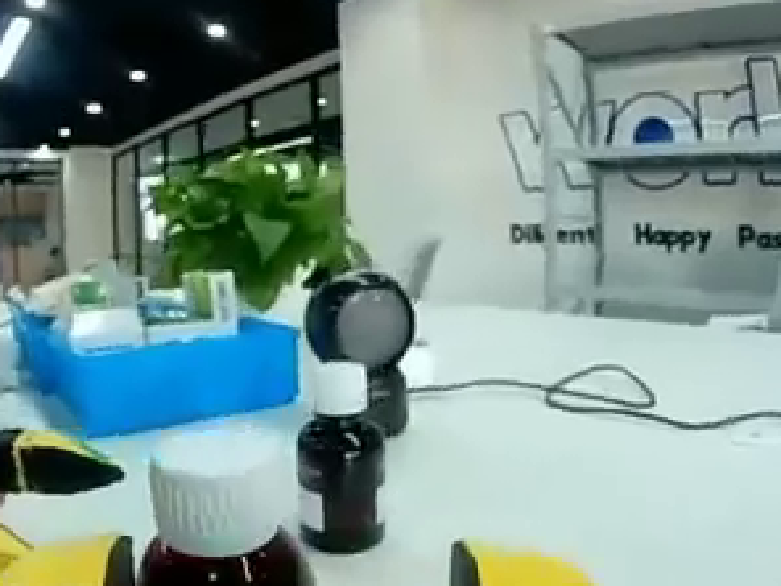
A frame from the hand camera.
Operator: Relative to the photo, should the plant be pushed down or up so it arrives at the small dark bottle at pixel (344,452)?
Robot: Down.
Operator: Going by the photo, to move the blue tray at pixel (156,386) to where the small dark bottle is, would you go right or left?
Robot: Right.
Operator: Does the small dark bottle have a width above 0.8 inches? Yes or no?
Robot: Yes.
